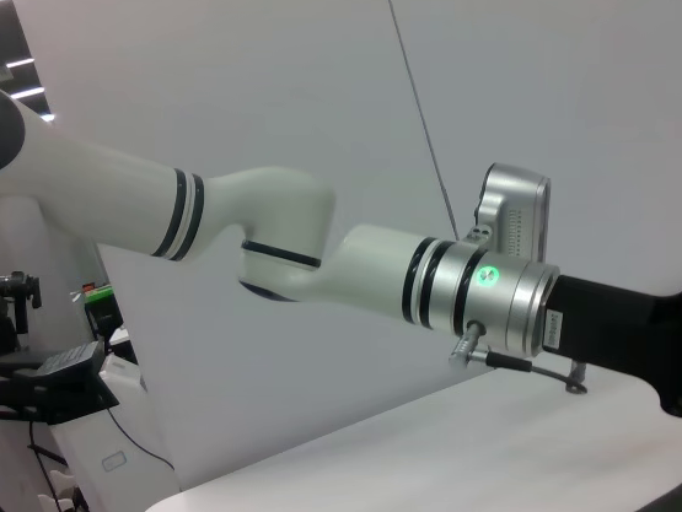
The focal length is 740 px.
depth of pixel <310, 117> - 86.5 cm
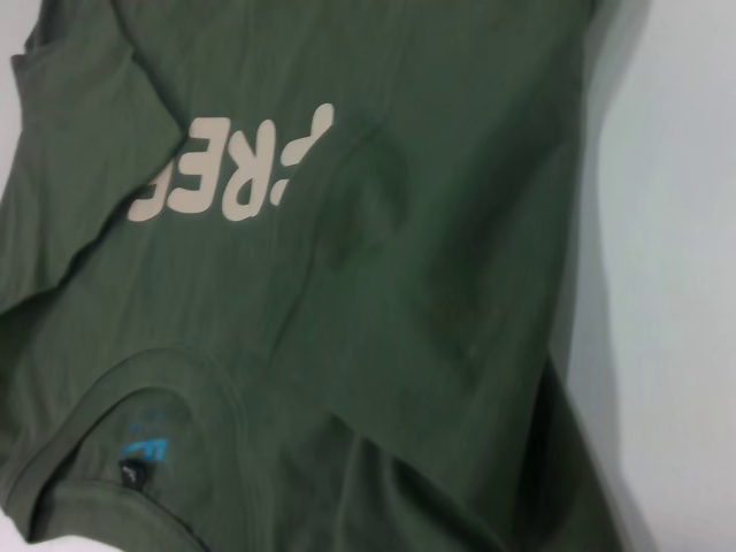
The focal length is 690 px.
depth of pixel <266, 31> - 36.4 cm
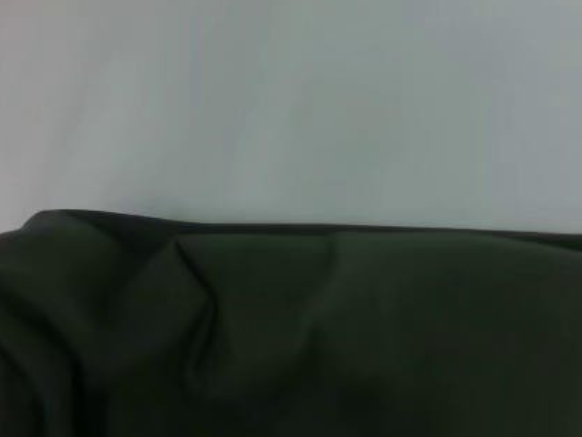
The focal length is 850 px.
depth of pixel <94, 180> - 49.3 cm
